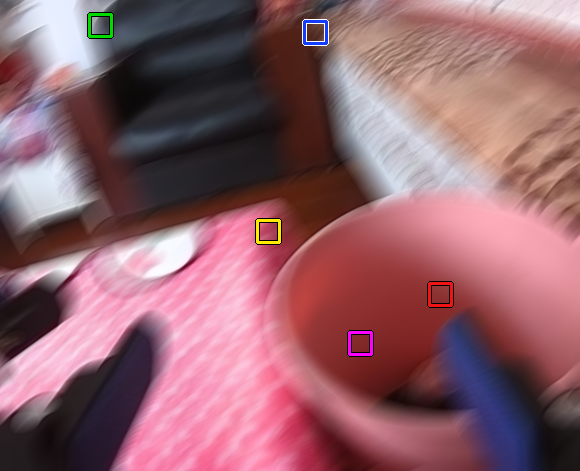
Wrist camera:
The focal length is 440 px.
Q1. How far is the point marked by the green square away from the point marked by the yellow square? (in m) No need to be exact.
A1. 1.9

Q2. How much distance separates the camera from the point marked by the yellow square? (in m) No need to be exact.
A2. 0.4

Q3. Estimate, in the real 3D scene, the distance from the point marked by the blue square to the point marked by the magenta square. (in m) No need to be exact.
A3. 1.3

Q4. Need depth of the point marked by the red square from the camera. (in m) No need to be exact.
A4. 0.4

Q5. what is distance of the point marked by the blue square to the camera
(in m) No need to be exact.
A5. 1.4

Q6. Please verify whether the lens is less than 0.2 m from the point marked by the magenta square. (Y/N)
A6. N

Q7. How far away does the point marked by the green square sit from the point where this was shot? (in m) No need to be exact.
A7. 1.8

